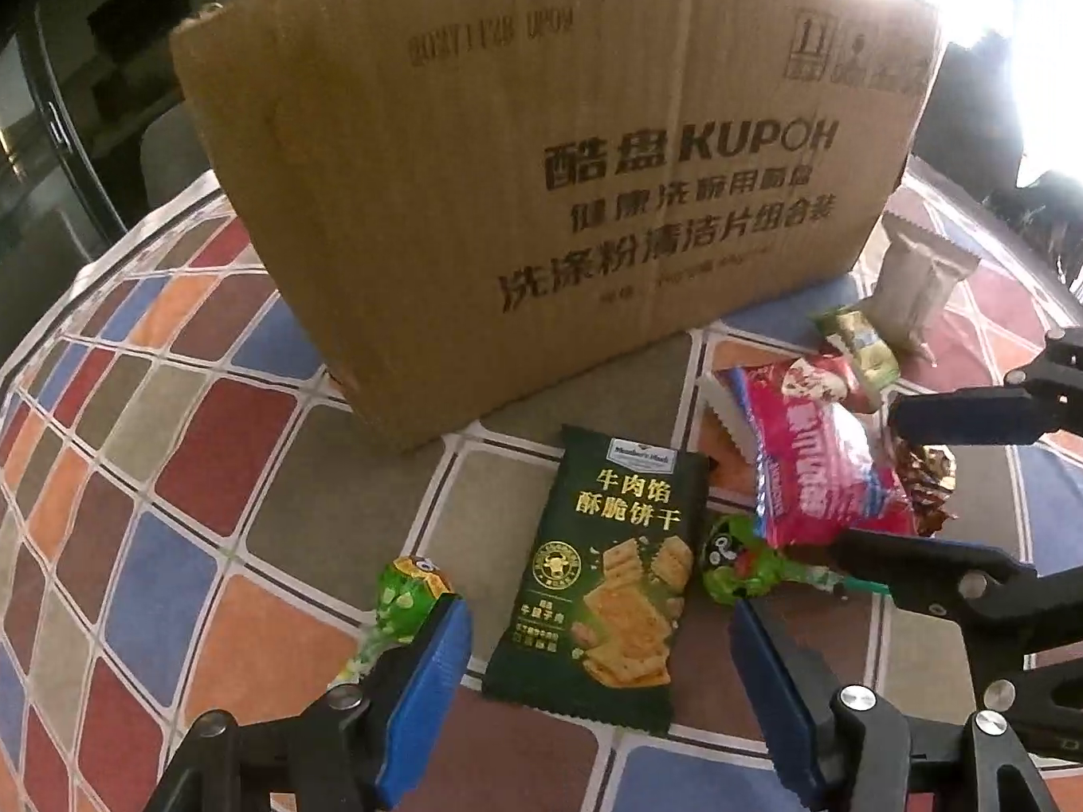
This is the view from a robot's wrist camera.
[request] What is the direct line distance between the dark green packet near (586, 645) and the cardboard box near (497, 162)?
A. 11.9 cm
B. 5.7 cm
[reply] A
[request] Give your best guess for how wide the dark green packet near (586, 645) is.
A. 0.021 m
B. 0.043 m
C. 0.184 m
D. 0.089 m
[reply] B
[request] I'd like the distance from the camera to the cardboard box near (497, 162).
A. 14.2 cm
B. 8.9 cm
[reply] B
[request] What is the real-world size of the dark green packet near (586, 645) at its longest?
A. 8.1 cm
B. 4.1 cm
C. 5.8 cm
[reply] A
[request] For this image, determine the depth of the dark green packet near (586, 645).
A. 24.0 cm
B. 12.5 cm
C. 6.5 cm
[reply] B
